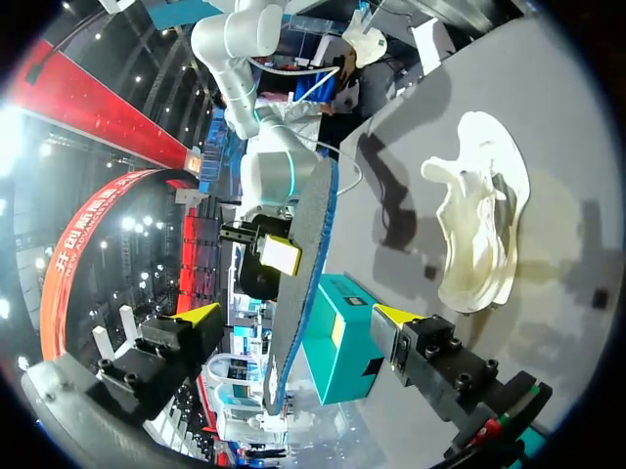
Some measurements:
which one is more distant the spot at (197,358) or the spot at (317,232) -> spot at (317,232)
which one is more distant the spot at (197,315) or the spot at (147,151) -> spot at (147,151)
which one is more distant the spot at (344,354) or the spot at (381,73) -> spot at (381,73)
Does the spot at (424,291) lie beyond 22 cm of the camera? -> yes
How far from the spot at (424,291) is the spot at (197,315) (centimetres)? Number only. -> 41.5
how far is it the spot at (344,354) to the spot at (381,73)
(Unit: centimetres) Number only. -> 274.4
